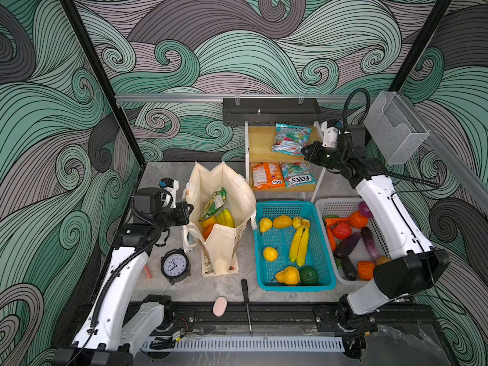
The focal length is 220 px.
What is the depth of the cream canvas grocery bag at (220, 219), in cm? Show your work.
Actual size ≈ 42.8 cm
Edges: (220, 163), (220, 275)
Apparent size = 275 − 163 = 112 px
Distance from the camera = focal length × actual size ÷ apparent size = 220 × 42.8 ÷ 112 = 84.1 cm
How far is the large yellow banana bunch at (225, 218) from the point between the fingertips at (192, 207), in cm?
20.7
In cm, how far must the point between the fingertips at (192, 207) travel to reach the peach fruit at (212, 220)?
20.2
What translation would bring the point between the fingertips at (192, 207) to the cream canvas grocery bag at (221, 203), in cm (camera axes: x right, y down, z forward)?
8.3, 0.8, 19.6
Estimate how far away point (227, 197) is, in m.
0.971
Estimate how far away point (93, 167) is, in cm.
87.2
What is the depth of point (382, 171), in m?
0.519
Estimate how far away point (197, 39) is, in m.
0.812
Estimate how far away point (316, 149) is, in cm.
67.0
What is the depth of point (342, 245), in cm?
87.7
